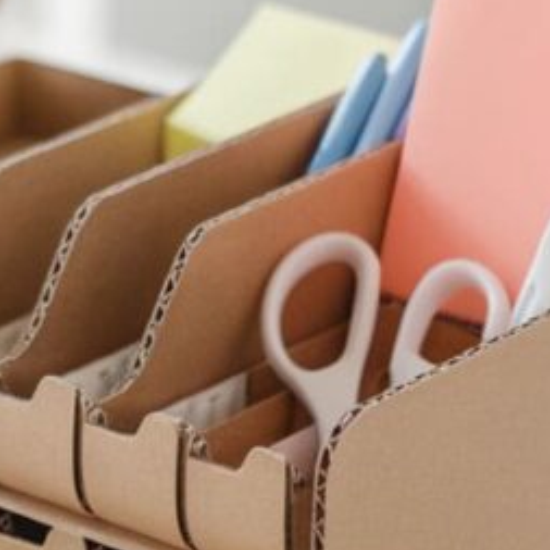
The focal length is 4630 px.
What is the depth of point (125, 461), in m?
1.233
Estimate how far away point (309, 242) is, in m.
1.305
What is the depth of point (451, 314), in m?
1.339
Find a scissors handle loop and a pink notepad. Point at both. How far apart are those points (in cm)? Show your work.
Scissors handle loop: pixel (357, 338), depth ≈ 130.5 cm
Pink notepad: pixel (533, 92), depth ≈ 132.2 cm
Gap in the image plane ≈ 8.7 cm
Depth gap = 132.2 − 130.5 = 1.7 cm
Distance = √(gap in the image plane² + depth gap²) = √(8.7² + 1.7²) = 8.9 cm
